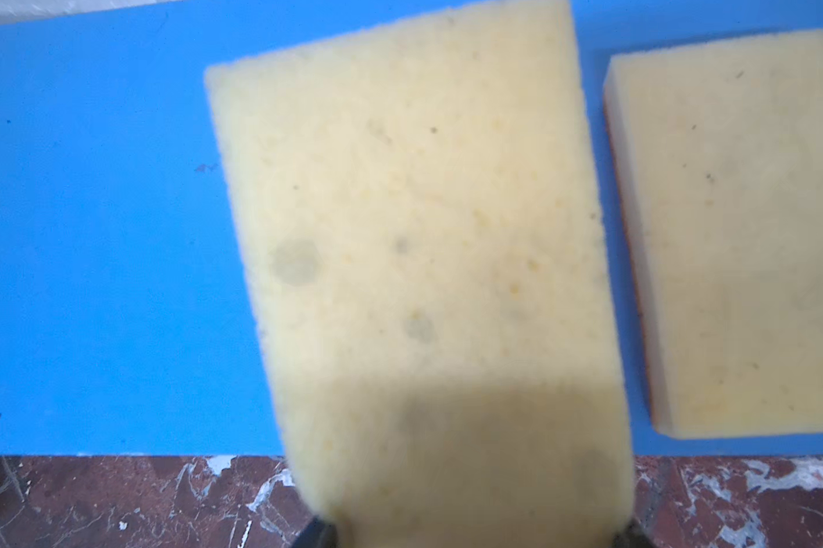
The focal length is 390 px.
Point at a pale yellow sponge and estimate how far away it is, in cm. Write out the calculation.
Location: (793, 332)
Endpoints: (756, 37), (815, 431)
Size in pixels = √((815 − 756)² + (431 − 37)²) = 398 px
Physical size ≈ 11.3 cm
Distance from the camera = focal length × physical size ÷ size in pixels = 390 × 11.3 ÷ 398 = 11.1 cm
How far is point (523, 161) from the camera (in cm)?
7.8
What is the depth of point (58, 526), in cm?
28.1
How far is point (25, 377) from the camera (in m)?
0.15
